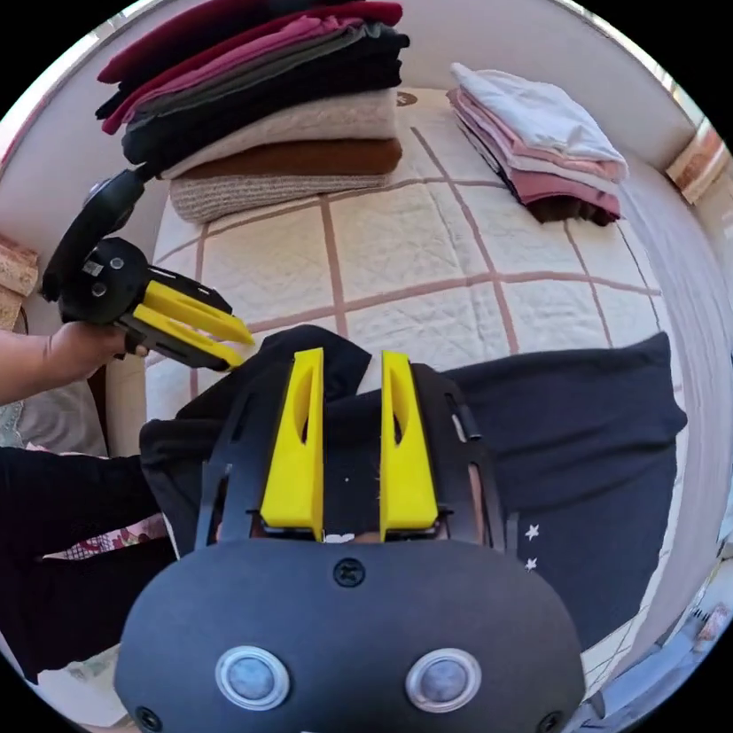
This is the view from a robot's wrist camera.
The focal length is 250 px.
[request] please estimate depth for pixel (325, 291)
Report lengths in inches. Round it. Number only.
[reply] 11
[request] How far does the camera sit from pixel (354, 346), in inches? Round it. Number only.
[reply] 10
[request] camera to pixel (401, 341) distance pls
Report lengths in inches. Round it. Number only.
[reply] 10
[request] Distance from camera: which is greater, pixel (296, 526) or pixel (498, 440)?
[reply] pixel (498, 440)
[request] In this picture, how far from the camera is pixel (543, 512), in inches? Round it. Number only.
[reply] 8
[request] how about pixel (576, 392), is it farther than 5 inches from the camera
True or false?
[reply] true
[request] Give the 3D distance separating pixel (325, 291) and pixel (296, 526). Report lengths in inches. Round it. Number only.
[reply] 10
